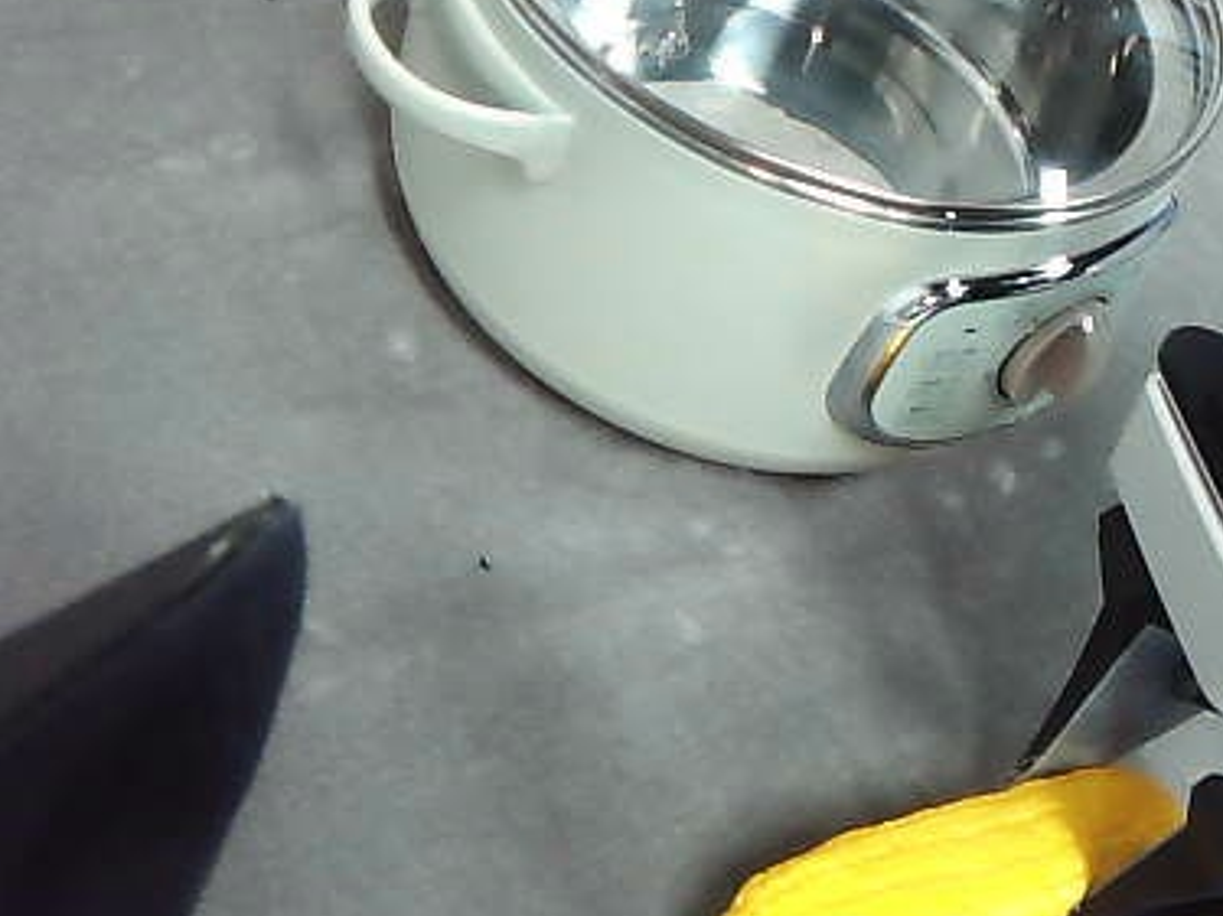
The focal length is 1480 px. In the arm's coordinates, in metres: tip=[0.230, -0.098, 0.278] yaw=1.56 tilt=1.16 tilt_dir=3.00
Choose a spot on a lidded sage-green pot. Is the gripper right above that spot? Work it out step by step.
Lidded sage-green pot: at (719, 275)
Going straight down, the gripper lands: below the image
Error right in the image ≈ 0.027 m
Error up in the image ≈ 0.188 m
Image right, in the arm's axes = (cos(yaw), sin(yaw)) = (cos(1.56), sin(1.56)) = (0.011, 1.000)
Image up, in the arm's axes = (-sin(yaw), cos(yaw)) = (-1.000, 0.011)
Move = error right × image right + error up × image up = 0.027 × (0.011, 1.000) + 0.188 × (-1.000, 0.011) = (-0.188, 0.029) m
New position = tip + move = (0.230, -0.098) + (-0.188, 0.029) = (0.042, -0.069) m
Distance to move = √((-0.188)² + 0.029²) = 0.190 m
Lined up (within 0.02 m)? 0.190 ≥ 0.02, so no
